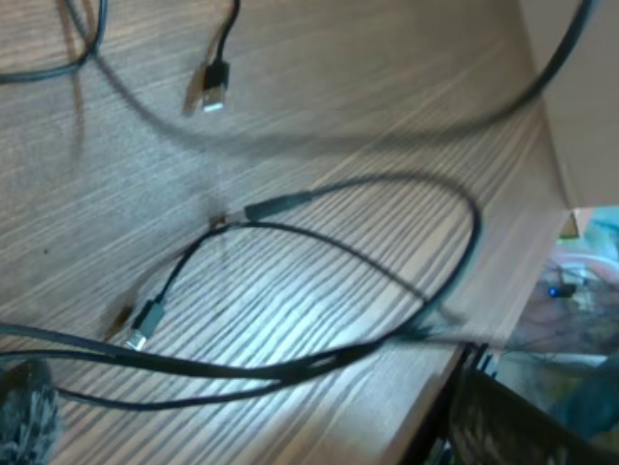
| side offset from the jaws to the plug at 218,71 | 25 mm to the left |
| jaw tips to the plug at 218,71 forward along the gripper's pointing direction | 238 mm |
